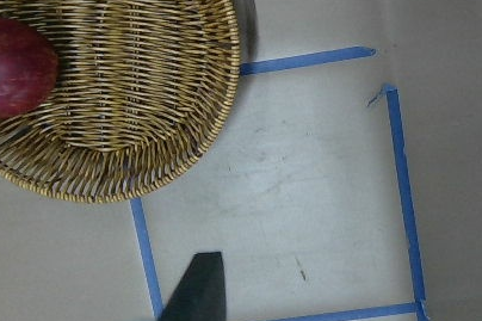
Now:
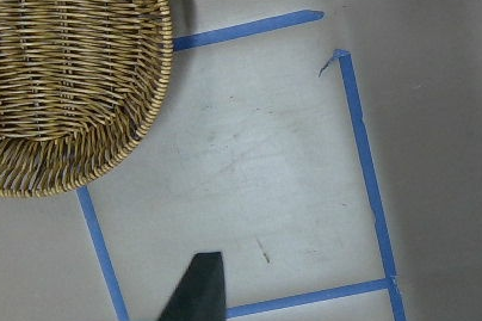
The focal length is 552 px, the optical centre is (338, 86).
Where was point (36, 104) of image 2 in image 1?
[102, 117]
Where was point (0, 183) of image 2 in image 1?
[65, 187]
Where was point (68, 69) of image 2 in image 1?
[135, 87]
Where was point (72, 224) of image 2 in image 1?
[123, 232]
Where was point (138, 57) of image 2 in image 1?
[202, 80]
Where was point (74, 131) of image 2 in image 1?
[135, 144]
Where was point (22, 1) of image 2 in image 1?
[100, 22]
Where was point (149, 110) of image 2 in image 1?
[212, 129]
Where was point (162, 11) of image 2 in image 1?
[233, 40]
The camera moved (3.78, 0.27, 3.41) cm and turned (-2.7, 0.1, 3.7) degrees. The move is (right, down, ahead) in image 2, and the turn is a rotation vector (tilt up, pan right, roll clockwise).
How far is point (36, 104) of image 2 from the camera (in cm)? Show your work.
Same point in image 1: (102, 117)
Lens distortion: small
Corrected for the turn = (102, 117) rotated by (2.7, -0.1, -3.7) degrees = (103, 106)
Shift in x = 103 − 36 = 67 px
Pixels from centre = 103 − 338 = -235 px
Depth = (focal length × move right − pixels from centre × move ahead) ÷ shift = (552 × 3.78 − (-235) × 3.41) ÷ 67 = (2086.56 − (-801.35)) ÷ 67 = 2887.91 ÷ 67 = 43.1 cm
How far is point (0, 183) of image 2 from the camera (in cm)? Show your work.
Same point in image 1: (65, 187)
Lens distortion: small
Corrected for the turn = (65, 187) rotated by (2.7, -0.1, -3.7) degrees = (72, 178)
Shift in x = 72 − 0 = 72 px
Pixels from centre = 72 − 338 = -266 px
Depth = (focal length × move right − pixels from centre × move ahead) ÷ shift = (552 × 3.78 − (-266) × 3.41) ÷ 72 = (2086.56 − (-907.06)) ÷ 72 = 2993.62 ÷ 72 = 41.6 cm
